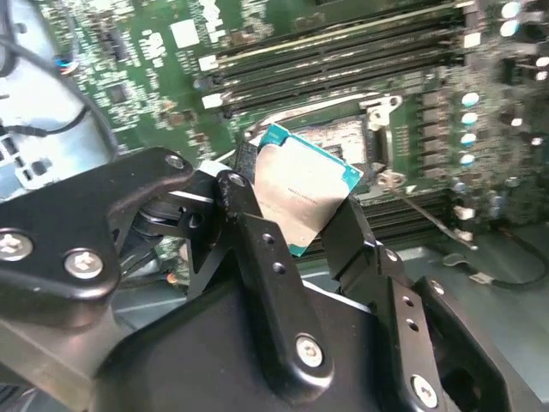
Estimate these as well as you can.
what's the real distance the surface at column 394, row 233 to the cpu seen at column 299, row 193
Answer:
149 mm
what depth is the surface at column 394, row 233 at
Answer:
266 mm
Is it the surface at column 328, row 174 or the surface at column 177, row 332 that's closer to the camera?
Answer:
the surface at column 177, row 332
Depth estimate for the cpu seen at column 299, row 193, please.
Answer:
145 mm
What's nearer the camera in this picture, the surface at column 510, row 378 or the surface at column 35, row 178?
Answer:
the surface at column 510, row 378
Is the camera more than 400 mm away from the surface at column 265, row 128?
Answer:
no
